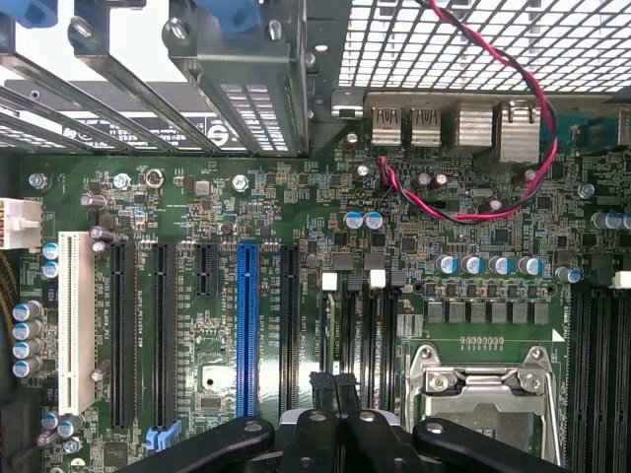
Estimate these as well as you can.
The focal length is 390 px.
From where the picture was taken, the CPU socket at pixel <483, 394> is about 0.186 metres away.
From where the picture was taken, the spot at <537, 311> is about 0.188 metres away.
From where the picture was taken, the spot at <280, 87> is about 0.097 metres away.
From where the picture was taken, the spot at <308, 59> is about 0.114 metres away.
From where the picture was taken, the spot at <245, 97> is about 0.105 metres away.
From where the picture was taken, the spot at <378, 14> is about 0.100 metres away.
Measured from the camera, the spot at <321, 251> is 0.192 metres away.
